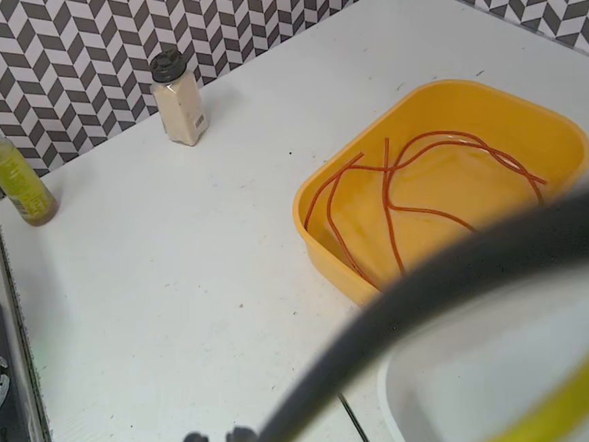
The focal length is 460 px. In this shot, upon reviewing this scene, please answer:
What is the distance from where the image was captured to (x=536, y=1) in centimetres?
66.9

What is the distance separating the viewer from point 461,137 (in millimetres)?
555

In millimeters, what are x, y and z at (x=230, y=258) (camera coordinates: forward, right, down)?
(499, -72, 39)

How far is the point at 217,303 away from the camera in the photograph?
46.6cm

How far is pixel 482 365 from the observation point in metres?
0.41

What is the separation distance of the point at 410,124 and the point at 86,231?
402mm

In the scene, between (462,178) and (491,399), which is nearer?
(491,399)

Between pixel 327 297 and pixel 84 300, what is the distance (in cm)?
26.3

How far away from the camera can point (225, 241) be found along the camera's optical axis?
0.52 metres

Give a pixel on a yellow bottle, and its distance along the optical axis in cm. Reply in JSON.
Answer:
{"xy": [13, 172], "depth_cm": 48.1}

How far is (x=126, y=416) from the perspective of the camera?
39.8 cm

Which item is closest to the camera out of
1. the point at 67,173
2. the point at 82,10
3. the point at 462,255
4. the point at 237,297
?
the point at 462,255

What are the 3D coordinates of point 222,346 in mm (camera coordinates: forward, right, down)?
(435, -71, 113)

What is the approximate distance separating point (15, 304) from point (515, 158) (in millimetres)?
558

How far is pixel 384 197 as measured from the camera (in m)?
0.53

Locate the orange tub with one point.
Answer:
(339, 264)

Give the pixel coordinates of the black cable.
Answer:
[424,286]

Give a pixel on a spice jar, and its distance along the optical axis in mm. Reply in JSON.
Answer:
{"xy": [180, 102], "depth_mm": 548}

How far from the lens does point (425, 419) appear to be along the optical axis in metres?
0.39

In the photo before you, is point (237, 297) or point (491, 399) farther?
point (237, 297)

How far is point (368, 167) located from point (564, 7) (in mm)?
346
